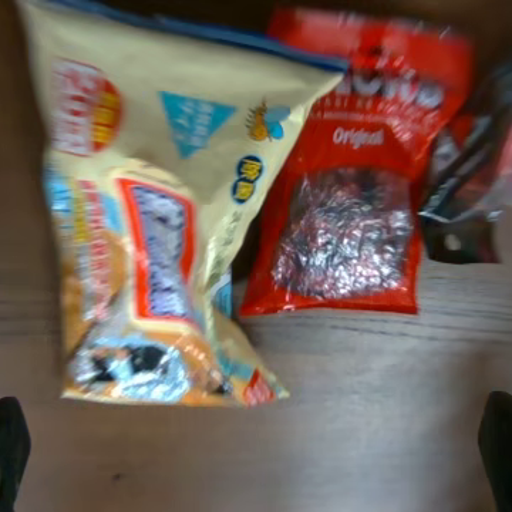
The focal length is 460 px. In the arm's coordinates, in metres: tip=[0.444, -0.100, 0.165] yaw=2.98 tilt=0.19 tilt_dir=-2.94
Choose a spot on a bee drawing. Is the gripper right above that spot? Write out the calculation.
Bee drawing: at (263, 121)
Spot straight below the gripper: (205, 224)
Gap right in the picture ~ 0.027 m
Gap up in the picture ~ 0.046 m
Picture right, in the arm's axes = (cos(yaw), sin(yaw)) = (cos(2.98), sin(2.98)) = (-0.987, 0.161)
Picture up, in the arm's axes = (-sin(yaw), cos(yaw)) = (-0.161, -0.987)
Move = gap right * picture right + gap up * picture up = 0.027 * (-0.987, 0.161) + 0.046 * (-0.161, -0.987) = (-0.034, -0.041) m
Target = tip + move = (0.444, -0.100) + (-0.034, -0.041) = (0.410, -0.141) m
Length of the move = sqrt((-0.034)**2 + (-0.041)**2) = 0.053 m
Lined up (within 0.02 m)? 0.053 >= 0.02, so no
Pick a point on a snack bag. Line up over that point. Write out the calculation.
Snack bag: at (175, 98)
Spot straight below the gripper: (205, 224)
Gap right in the picture ~ -0.010 m
Gap up in the picture ~ 0.055 m
Picture right, in the arm's axes = (cos(yaw), sin(yaw)) = (cos(2.98), sin(2.98)) = (-0.987, 0.161)
Picture up, in the arm's axes = (-sin(yaw), cos(yaw)) = (-0.161, -0.987)
Move = gap right * picture right + gap up * picture up = -0.010 * (-0.987, 0.161) + 0.055 * (-0.161, -0.987) = (0.001, -0.056) m
Target = tip + move = (0.444, -0.100) + (0.001, -0.056) = (0.445, -0.156) m
Length of the move = sqrt(0.001**2 + (-0.056)**2) = 0.056 m
Lined up already (within 0.02 m)? 0.056 >= 0.02, so no
